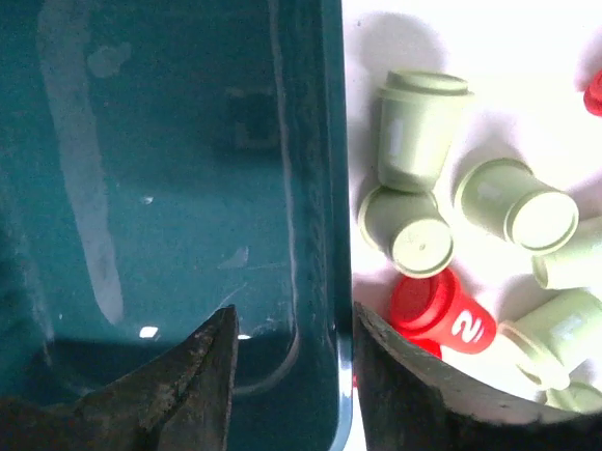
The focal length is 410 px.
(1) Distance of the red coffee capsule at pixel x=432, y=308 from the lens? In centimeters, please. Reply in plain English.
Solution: Its depth is about 17.0 cm.
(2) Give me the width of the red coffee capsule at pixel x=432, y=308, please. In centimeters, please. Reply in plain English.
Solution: About 3.3 cm across.
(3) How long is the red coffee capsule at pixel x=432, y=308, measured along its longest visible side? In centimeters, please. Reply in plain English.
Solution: Approximately 4.7 cm.
